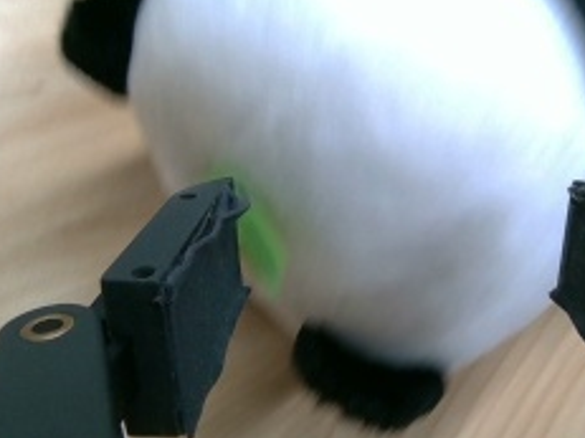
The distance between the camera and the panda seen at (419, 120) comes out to 11.4 cm.
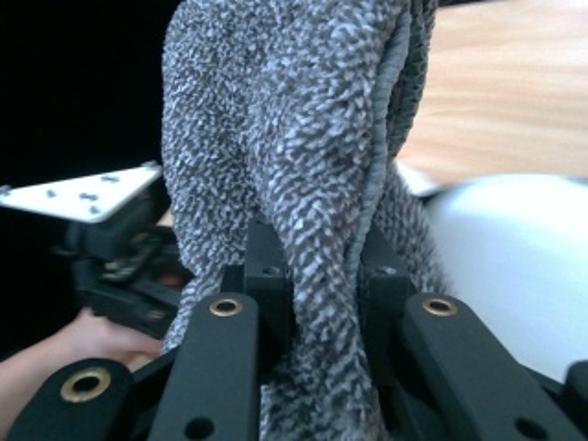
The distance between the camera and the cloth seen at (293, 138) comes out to 8.1 cm.
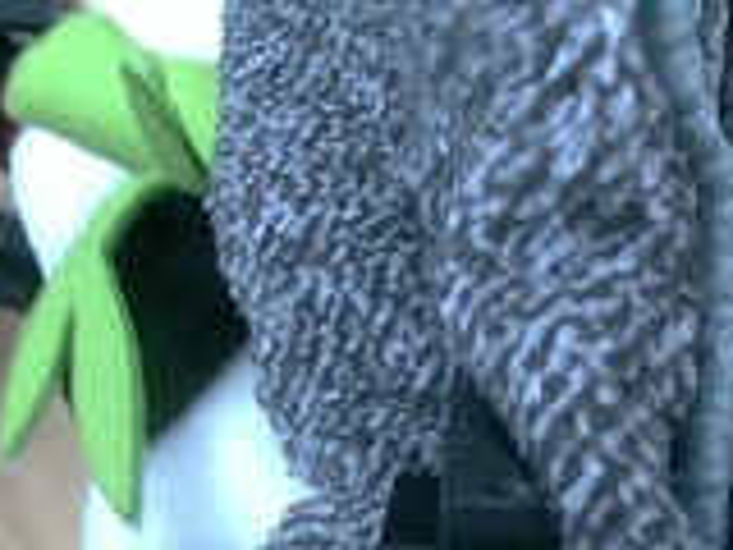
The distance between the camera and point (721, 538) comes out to 7.3 cm.
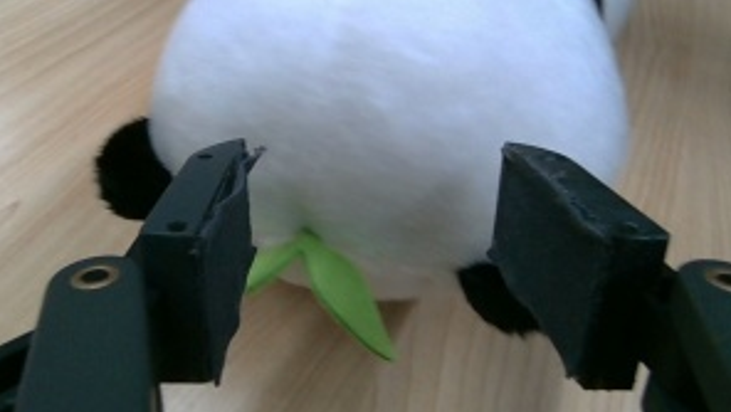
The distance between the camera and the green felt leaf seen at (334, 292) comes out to 15.1 cm.
